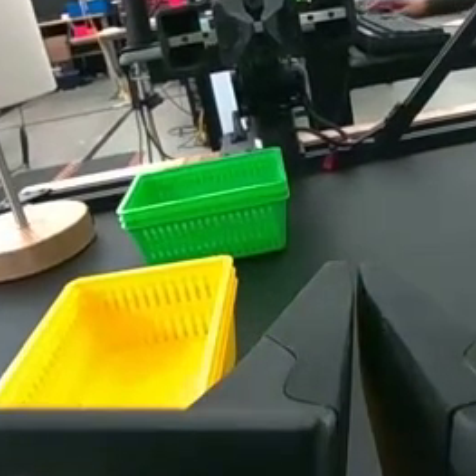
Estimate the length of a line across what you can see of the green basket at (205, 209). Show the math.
Physical span ~ 14.7 cm
Opposite edges: (124, 229), (288, 196)
Span in the image = sqrt((288 - 124)**2 + (229 - 196)**2) = 167 px
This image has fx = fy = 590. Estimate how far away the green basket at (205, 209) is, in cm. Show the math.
Distance from the camera = focal length * physical span / span in the image = 590 * 14.7 / 167 = 51.9 cm
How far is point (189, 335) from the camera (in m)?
0.411
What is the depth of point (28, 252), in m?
0.551
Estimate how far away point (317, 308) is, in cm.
8.3
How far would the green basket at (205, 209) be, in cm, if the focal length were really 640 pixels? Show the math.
Distance from the camera = focal length * physical span / span in the image = 640 * 14.7 / 167 = 56.3 cm
